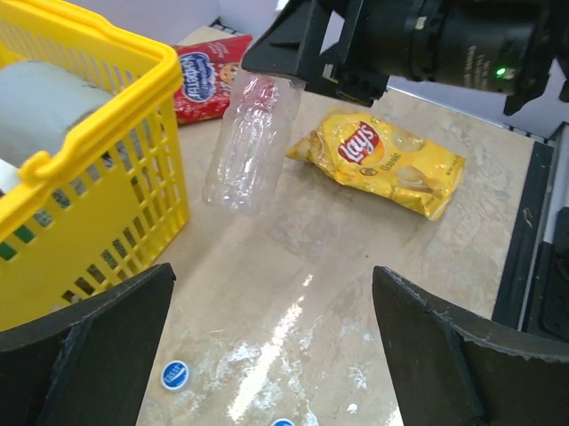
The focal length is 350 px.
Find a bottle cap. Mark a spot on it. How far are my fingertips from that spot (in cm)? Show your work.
Where the fingertips would meet: pixel (270, 273), depth ≈ 14.8 cm
Bottle cap: pixel (174, 376), depth ≈ 36.0 cm
Forward = object depth - fingertip depth = 36.0 - 14.8 = 21.2 cm
Right of the fingertips ≈ -11.3 cm
Down from the fingertips ≈ 14.5 cm
Distance = √(forward² + right² + down²) = √(21.2² + (-11.3)² + 14.5²) = 28.1 cm
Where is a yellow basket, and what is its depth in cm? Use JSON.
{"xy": [93, 212], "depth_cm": 29.4}
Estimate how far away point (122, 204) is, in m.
0.32
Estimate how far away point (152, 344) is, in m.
0.13
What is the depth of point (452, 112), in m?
0.62
